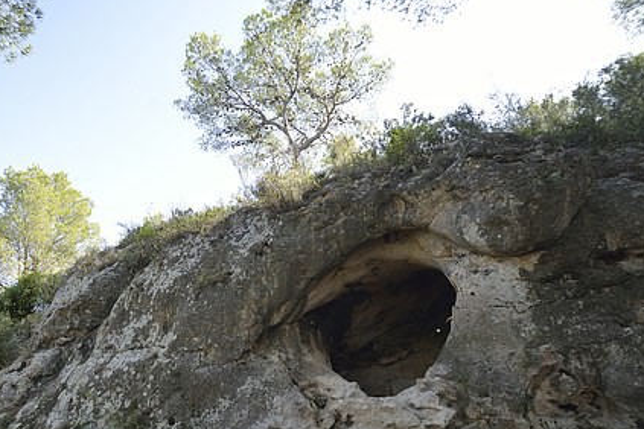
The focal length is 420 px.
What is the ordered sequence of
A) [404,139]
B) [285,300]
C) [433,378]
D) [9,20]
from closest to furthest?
[9,20] → [433,378] → [285,300] → [404,139]

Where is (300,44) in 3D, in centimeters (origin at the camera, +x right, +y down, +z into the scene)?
(-87, -590, 1555)

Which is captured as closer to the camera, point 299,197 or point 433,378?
point 433,378

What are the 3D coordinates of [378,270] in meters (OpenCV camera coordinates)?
(0.98, 1.03, 7.90)

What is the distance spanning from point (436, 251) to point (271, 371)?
3139mm

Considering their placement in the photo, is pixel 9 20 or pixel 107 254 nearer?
pixel 9 20

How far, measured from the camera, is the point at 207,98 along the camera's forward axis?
15386 mm

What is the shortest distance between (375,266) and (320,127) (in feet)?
31.4

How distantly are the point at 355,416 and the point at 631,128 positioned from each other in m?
5.98

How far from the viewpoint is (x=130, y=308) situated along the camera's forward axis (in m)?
6.86

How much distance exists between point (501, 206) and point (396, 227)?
5.03 ft

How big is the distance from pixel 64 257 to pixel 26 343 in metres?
10.6

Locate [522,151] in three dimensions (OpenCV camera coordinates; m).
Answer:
(2.88, -0.89, 6.89)

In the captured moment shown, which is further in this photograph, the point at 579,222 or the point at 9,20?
the point at 579,222

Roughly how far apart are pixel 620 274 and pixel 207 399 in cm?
559

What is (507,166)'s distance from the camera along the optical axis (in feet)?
21.6

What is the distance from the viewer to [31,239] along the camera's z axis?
53.9ft

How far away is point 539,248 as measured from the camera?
20.3 ft

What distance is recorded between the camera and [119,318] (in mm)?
6818

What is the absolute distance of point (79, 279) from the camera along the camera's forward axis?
7950mm

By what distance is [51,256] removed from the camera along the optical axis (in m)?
16.6

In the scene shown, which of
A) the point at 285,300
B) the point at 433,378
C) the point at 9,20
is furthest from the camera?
the point at 285,300

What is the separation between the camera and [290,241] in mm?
6813
